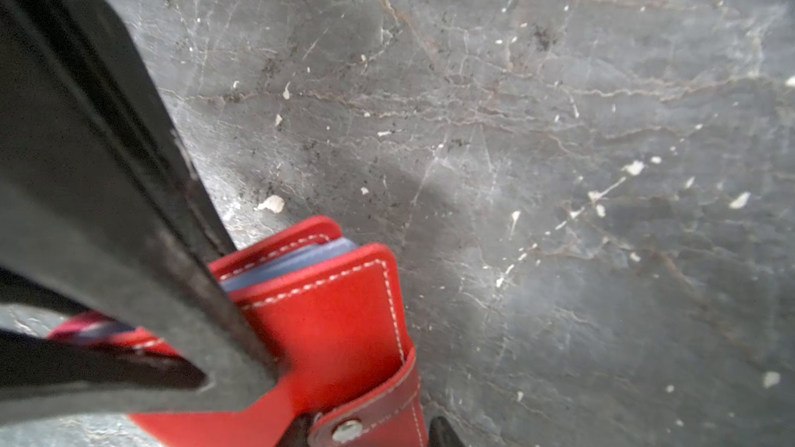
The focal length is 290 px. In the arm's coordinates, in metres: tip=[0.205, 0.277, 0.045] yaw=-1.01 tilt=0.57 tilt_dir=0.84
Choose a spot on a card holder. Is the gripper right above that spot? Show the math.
Card holder: at (324, 315)
Going straight down, the gripper lands at: (368, 430)
Offset right in the picture ≈ -0.005 m
Offset up in the picture ≈ 0.036 m
Picture right, in the arm's axes = (cos(yaw), sin(yaw)) = (cos(-1.01), sin(-1.01)) = (0.532, -0.847)
Picture up, in the arm's axes = (-sin(yaw), cos(yaw)) = (0.847, 0.532)
Move = offset right × picture right + offset up × picture up = -0.005 × (0.532, -0.847) + 0.036 × (0.847, 0.532) = (0.028, 0.023) m
Target = tip + move = (0.205, 0.277) + (0.028, 0.023) = (0.233, 0.300) m
Length of the move = √(0.028² + 0.023²) = 0.036 m
Lined up (within 0.02 m)? 0.036 ≥ 0.02, so no
